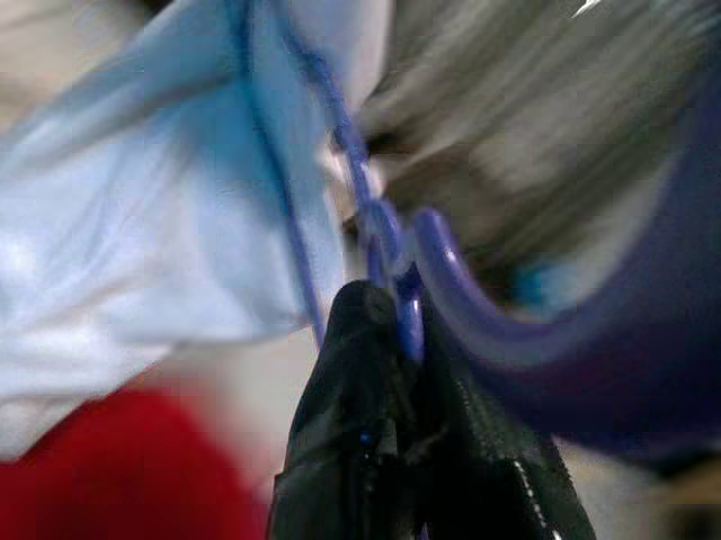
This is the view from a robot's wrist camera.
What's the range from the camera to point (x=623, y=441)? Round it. 2 in
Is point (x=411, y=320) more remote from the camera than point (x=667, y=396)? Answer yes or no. yes
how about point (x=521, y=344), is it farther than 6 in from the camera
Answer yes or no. no
